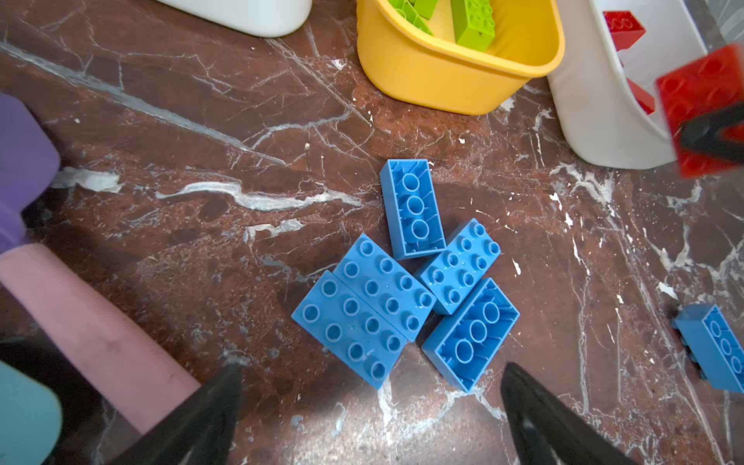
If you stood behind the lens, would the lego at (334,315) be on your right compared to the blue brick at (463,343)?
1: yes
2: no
2
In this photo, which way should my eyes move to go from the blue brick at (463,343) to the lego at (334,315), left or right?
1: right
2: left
2
